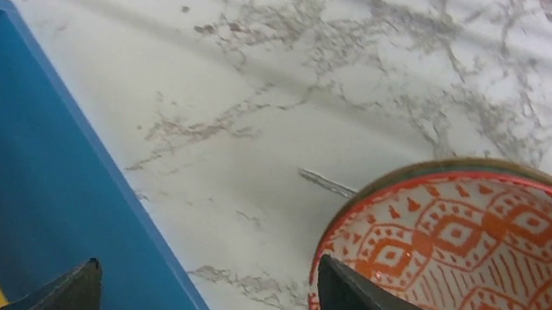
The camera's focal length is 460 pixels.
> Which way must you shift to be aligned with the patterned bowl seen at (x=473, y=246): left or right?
right
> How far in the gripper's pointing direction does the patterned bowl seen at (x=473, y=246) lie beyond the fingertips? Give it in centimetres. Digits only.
3.3
